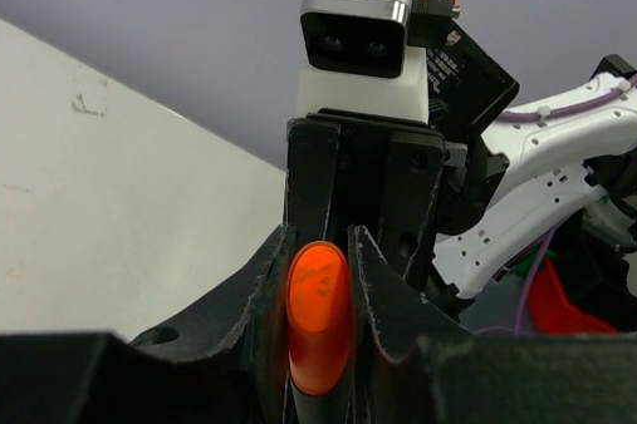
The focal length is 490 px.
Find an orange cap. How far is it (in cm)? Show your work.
Location: (318, 285)
Edge pixels: (316, 241), (322, 394)
Size in pixels = √((322 - 316)² + (394 - 241)²) = 153 px
Real size ≈ 4.0 cm
Distance from the camera = focal length · real size / size in pixels = 490 · 4.0 / 153 = 12.8 cm
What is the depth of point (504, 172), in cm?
35.2
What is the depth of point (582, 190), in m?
0.494
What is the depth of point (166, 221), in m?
0.595
